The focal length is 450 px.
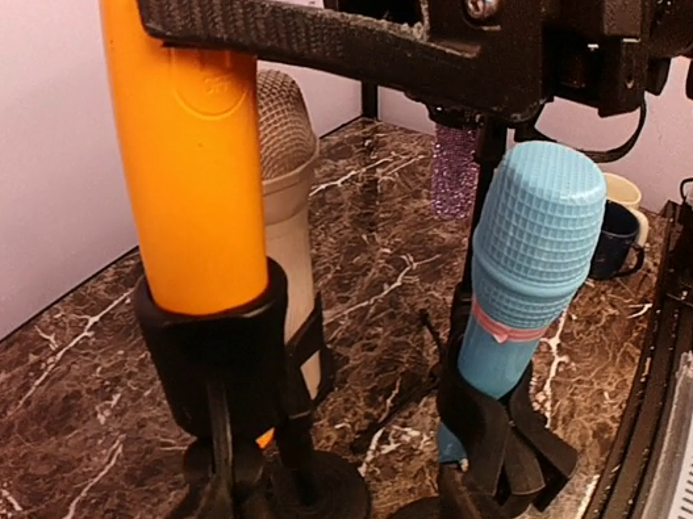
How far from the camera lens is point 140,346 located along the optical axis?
51.7 cm

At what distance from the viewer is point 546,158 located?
0.14 meters

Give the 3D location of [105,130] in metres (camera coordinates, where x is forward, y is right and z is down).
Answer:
(0.582, -0.353, -0.191)

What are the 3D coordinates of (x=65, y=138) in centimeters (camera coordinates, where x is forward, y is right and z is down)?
(53.2, -39.3, -17.1)

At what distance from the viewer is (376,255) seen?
64.0 cm

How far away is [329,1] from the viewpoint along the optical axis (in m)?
0.12

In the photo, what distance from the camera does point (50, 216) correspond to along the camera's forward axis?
55.4 cm

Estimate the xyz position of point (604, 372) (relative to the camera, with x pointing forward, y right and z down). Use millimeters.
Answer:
(460, 304, 132)

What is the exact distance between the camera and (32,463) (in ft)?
1.25

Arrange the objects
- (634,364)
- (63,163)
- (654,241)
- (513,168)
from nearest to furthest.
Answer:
1. (513,168)
2. (634,364)
3. (63,163)
4. (654,241)

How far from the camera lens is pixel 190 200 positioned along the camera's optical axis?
88mm

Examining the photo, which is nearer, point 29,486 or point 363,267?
point 29,486

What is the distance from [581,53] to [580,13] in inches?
0.53

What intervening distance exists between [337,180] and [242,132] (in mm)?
723

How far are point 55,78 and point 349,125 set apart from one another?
648 millimetres

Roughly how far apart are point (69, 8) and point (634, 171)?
1.00 metres

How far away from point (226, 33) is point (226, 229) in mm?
43

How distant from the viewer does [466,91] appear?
0.08 meters

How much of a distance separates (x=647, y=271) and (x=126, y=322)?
759 millimetres

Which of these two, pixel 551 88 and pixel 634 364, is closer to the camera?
pixel 551 88

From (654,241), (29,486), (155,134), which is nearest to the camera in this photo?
(155,134)

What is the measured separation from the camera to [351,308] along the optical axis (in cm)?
56.2

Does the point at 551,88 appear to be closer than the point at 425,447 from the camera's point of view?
Yes
